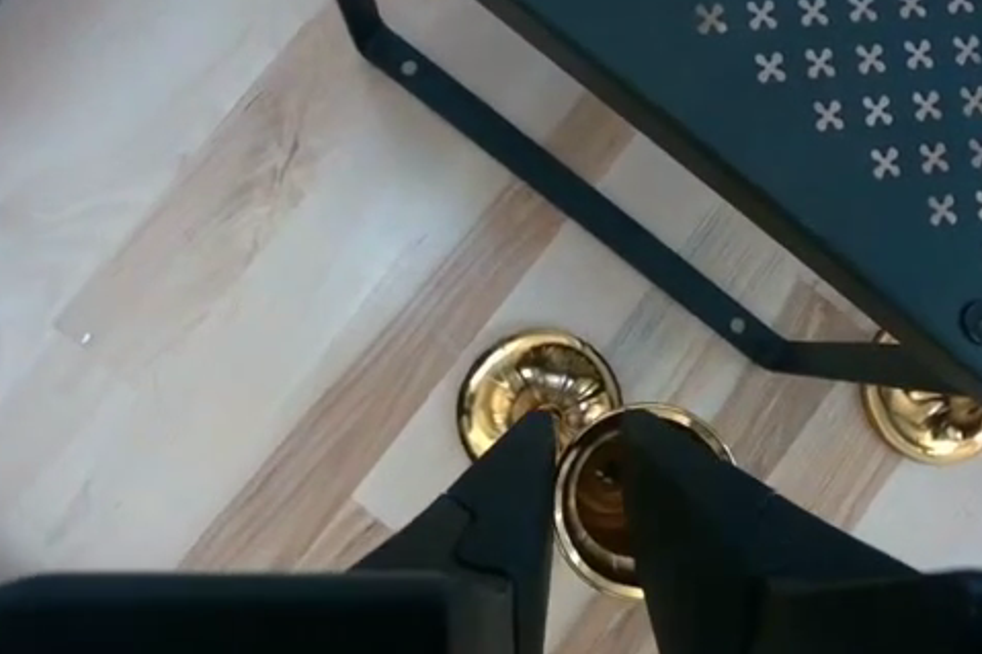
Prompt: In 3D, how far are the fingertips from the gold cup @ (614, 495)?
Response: about 0.3 inches

